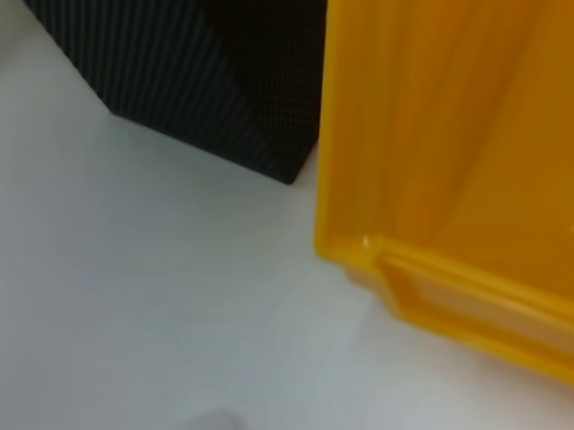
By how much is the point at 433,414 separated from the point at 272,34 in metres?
0.109

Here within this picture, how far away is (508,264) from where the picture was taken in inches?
9.00

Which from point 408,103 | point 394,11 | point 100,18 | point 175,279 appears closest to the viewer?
point 394,11

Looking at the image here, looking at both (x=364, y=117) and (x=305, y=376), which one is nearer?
(x=364, y=117)

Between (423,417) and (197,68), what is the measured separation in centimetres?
11.0

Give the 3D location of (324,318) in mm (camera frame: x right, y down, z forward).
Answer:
(11, 30, 235)

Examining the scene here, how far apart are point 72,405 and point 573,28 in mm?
190

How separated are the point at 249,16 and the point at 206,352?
0.317 ft

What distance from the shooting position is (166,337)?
0.243 metres

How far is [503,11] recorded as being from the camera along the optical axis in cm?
21.3

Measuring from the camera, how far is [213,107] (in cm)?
22.9

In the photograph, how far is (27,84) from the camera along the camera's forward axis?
0.291 m

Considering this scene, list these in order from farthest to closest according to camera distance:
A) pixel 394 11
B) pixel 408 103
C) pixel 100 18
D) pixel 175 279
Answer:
1. pixel 175 279
2. pixel 100 18
3. pixel 408 103
4. pixel 394 11

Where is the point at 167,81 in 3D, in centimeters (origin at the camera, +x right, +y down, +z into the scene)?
(-3.2, -3.6, 22.8)

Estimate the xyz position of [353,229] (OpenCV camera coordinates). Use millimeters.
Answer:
(14, 3, 175)

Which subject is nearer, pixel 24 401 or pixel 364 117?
pixel 364 117

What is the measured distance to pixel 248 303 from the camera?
24.2 cm

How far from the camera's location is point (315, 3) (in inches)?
8.78

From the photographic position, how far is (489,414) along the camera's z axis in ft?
0.704

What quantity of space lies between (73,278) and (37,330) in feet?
0.061

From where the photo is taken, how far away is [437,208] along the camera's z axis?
224 millimetres

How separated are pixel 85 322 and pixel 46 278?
0.021 metres

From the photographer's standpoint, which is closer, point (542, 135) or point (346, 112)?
point (346, 112)
